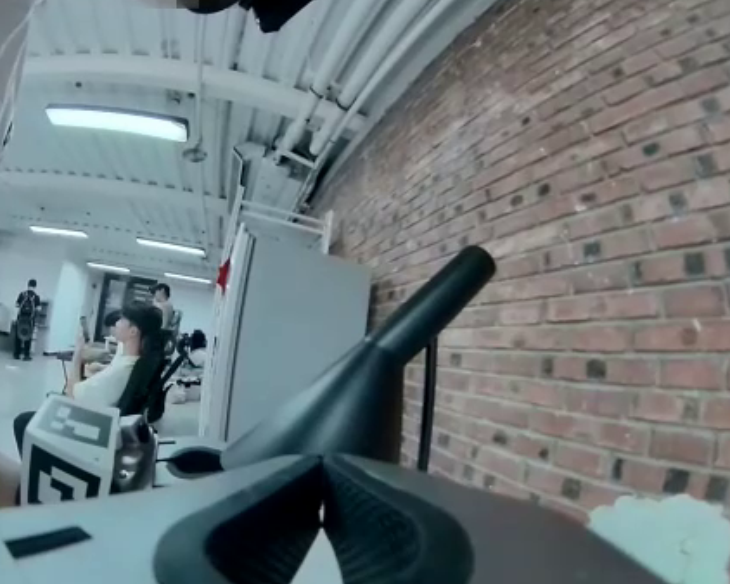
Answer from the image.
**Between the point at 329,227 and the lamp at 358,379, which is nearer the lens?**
the lamp at 358,379

